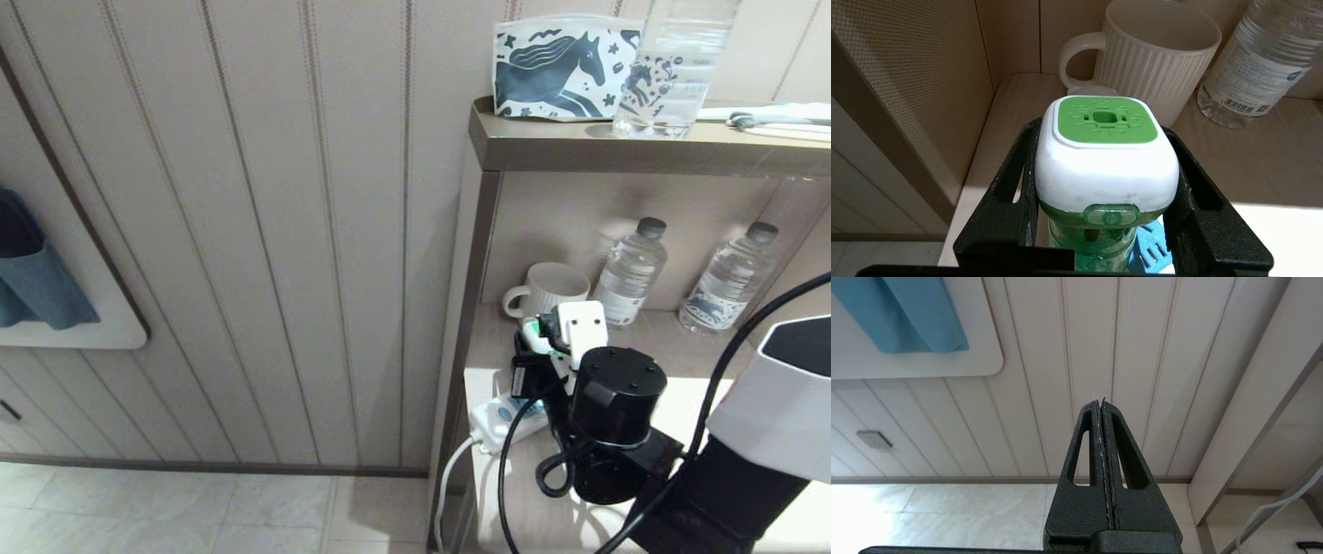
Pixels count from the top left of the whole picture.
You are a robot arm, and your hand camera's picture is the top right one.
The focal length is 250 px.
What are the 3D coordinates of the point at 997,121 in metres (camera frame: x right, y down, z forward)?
(-0.081, -0.016, 0.256)

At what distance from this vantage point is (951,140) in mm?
182

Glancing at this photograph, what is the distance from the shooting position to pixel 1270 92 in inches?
8.87

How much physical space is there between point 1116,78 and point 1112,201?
0.155m

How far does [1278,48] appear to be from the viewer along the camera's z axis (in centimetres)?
20.0

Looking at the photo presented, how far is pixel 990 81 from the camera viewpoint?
0.261 metres

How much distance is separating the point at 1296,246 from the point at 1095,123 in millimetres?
216

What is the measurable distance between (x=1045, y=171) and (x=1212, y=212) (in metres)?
0.051

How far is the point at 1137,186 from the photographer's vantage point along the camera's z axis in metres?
0.075

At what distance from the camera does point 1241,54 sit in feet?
0.729

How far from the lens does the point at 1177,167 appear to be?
8.2 centimetres

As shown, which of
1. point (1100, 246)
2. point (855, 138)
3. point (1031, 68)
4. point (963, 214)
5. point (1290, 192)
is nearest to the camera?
point (1100, 246)

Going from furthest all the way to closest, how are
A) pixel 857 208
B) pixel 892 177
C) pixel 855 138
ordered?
pixel 857 208 → pixel 892 177 → pixel 855 138

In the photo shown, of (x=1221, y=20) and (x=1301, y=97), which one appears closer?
(x=1221, y=20)

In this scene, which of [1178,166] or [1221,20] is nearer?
[1178,166]

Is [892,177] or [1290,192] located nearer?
[1290,192]

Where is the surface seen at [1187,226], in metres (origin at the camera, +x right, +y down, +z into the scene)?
(0.034, 0.027, 0.075)

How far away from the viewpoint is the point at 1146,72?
195mm

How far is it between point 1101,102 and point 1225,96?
208mm

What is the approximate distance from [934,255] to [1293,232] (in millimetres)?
845

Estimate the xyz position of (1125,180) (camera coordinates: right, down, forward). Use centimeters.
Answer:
(1.5, 1.3, 7.4)

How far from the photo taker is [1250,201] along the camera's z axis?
0.217 metres

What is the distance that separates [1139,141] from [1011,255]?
5.0 cm
